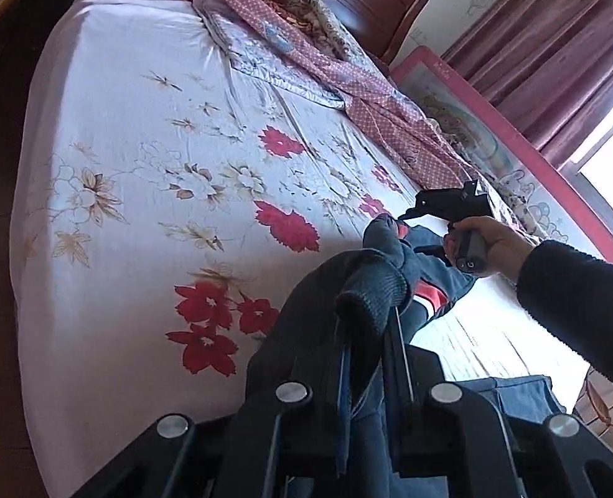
(1) Where in the image can you see the pink bed rail?
Solution: x=513, y=145
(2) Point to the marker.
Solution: Can't see any marker
